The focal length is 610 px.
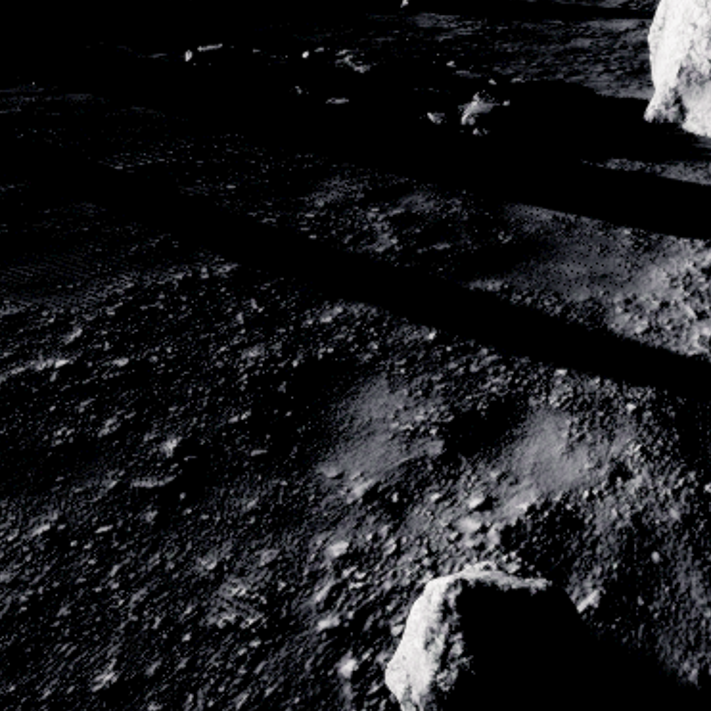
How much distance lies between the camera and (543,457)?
3.03 metres

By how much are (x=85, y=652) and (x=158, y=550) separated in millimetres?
467

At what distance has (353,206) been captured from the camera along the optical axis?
6.39 meters

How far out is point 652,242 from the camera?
225 inches

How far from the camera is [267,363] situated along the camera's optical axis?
3.85 metres

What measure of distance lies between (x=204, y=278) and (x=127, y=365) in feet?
4.05

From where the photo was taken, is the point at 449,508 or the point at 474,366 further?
the point at 474,366

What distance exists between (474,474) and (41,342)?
2737mm

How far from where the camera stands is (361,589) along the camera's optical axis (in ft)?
7.93

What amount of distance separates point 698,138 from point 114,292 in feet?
28.8

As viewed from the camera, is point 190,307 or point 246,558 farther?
point 190,307

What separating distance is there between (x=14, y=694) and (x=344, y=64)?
12.1 metres

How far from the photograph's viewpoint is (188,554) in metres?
2.58

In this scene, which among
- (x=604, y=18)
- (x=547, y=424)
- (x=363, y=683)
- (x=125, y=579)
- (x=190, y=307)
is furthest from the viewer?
(x=604, y=18)

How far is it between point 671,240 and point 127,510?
5.37 meters

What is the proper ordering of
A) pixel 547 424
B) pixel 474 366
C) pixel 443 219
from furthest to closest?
pixel 443 219 > pixel 474 366 > pixel 547 424

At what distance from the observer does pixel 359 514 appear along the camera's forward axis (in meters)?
2.78

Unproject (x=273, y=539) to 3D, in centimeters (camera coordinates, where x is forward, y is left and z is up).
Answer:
(266, 34, -80)

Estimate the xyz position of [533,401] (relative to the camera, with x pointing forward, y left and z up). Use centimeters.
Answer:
(348, -105, -27)

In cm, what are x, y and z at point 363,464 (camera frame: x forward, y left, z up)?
(306, -5, -55)

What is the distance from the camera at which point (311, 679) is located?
6.94 ft

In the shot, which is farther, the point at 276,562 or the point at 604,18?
the point at 604,18

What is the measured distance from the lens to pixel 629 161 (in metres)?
8.09
